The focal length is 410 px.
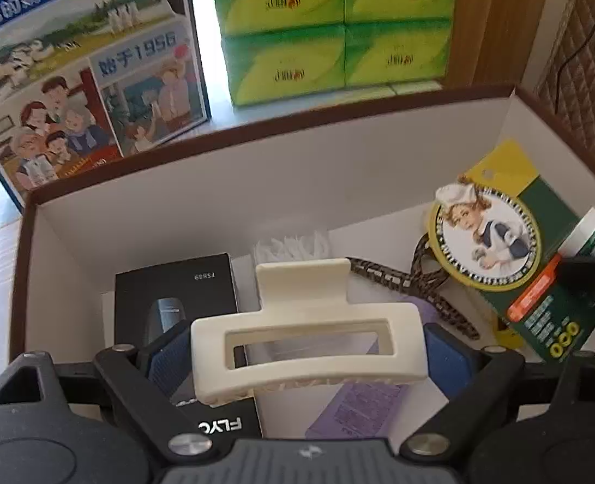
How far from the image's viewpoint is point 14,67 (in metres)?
0.243

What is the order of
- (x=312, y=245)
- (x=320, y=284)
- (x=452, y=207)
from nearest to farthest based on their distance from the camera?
(x=320, y=284) → (x=452, y=207) → (x=312, y=245)

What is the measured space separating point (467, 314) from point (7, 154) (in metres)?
0.394

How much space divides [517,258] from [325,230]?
15.3 cm

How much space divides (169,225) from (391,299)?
0.163m

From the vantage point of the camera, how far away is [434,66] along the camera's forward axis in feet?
1.457

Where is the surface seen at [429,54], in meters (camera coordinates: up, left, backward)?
(0.223, -0.156, -0.431)

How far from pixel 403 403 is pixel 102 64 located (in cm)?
35.4

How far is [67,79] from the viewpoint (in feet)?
0.933

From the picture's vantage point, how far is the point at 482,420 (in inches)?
2.63

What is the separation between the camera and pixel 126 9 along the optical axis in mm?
279

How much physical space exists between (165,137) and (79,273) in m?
0.199

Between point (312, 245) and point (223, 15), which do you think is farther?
point (223, 15)

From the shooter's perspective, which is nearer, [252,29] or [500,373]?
[500,373]

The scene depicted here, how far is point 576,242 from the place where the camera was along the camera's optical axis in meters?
0.168

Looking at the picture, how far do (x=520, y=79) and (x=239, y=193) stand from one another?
854mm

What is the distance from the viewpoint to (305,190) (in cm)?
27.8

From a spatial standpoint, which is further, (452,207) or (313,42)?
(313,42)

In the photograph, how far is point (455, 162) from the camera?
12.09 inches

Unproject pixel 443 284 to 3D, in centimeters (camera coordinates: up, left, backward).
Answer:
(-3.2, -10.7, -28.6)

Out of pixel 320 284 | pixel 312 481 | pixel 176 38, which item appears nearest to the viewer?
pixel 312 481

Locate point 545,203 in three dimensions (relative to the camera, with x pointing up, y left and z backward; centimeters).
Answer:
(2.1, -14.4, -20.4)

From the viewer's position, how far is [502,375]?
81mm
